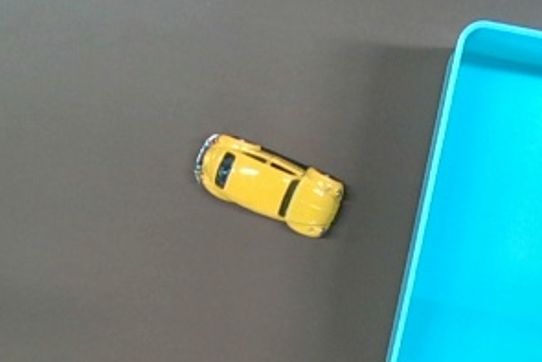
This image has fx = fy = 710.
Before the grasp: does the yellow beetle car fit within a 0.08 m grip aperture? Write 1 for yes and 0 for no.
1
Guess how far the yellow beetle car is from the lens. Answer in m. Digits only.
0.511
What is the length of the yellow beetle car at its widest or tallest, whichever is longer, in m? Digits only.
0.109
